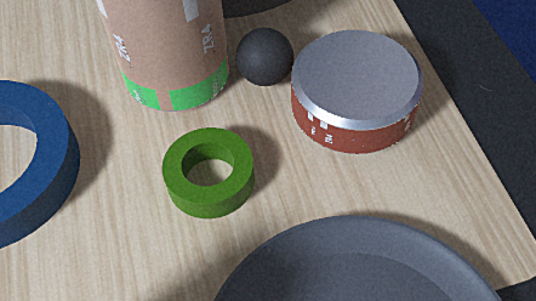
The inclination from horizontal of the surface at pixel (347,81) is 0 deg.
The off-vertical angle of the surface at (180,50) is 0 deg.
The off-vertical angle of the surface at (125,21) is 0 deg.
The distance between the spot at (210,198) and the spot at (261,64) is 10 centimetres.
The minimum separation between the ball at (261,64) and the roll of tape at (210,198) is 5 centimetres.
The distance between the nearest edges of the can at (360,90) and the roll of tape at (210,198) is 4 centimetres.
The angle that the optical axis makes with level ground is 55 deg.
